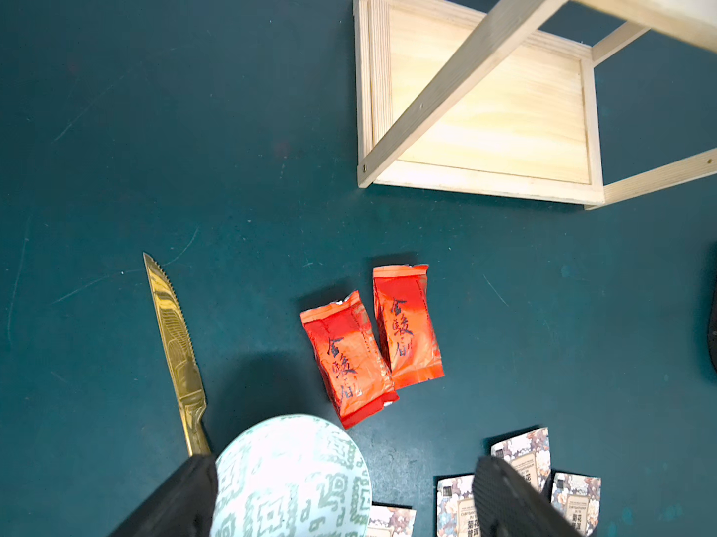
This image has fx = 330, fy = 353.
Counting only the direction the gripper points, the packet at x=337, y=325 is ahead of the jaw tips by 17.2 cm.
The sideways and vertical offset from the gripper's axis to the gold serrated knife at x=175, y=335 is 13.1 cm left and 5.8 cm down.
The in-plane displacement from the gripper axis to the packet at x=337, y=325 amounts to 0.8 cm left and 6.3 cm down.
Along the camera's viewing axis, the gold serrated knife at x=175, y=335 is 25.6 cm out.
